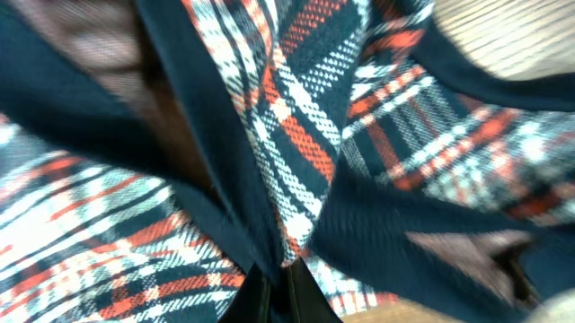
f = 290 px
Would point (509, 86) be more than 200 millimeters from the camera in this shot? nope
Report the depth value at point (204, 297). 138 millimeters
Of point (466, 290) and point (296, 265), which is a longer way from the camera? point (466, 290)
the camera and point (484, 152) less than 60 millimeters apart? nope
depth from camera for point (331, 290) 137 millimeters
How far does point (519, 233) lie from the point of view of this shot? 127 millimeters
How distant is point (509, 86) from point (484, 152)? 28 millimeters
